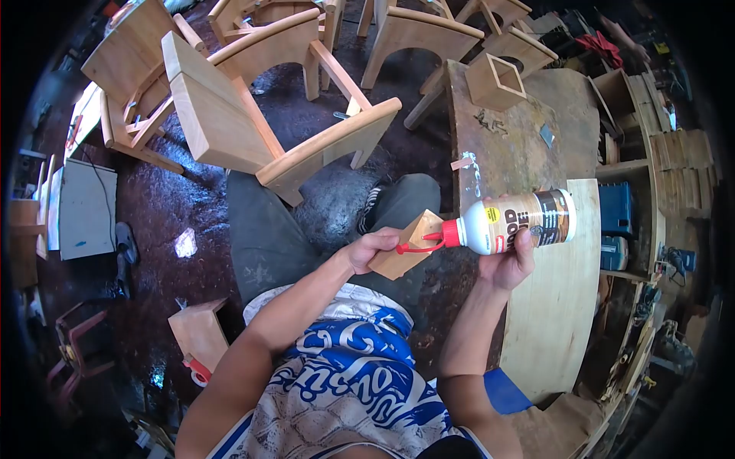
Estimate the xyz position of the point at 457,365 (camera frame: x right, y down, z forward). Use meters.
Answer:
(0.154, 0.219, 0.350)

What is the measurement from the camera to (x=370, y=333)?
0.408 metres

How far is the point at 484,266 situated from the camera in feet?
1.029

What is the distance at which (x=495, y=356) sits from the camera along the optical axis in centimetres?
133.2

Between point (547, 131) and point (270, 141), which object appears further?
point (547, 131)

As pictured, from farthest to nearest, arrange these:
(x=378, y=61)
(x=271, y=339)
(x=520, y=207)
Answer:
1. (x=378, y=61)
2. (x=271, y=339)
3. (x=520, y=207)

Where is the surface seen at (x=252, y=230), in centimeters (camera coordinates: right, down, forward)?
(-25.3, -2.2, 46.0)

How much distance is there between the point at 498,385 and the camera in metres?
1.164

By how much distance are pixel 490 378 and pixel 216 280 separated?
1.802 m

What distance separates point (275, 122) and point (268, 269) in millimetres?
911

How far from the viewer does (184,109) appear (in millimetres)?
231

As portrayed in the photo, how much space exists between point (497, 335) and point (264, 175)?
5.184 feet

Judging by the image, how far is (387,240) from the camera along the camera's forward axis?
0.343 m

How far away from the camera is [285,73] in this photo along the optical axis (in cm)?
96.7

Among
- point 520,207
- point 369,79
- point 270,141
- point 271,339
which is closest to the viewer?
point 520,207

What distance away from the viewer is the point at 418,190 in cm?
53.8

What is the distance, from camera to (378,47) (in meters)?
0.709

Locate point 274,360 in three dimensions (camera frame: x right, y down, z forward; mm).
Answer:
(-174, 220, 363)

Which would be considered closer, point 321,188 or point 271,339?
point 271,339

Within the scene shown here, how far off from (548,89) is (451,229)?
1697 mm

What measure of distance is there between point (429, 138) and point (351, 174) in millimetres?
478

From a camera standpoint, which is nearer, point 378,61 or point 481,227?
point 481,227

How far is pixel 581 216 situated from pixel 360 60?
5.187 ft
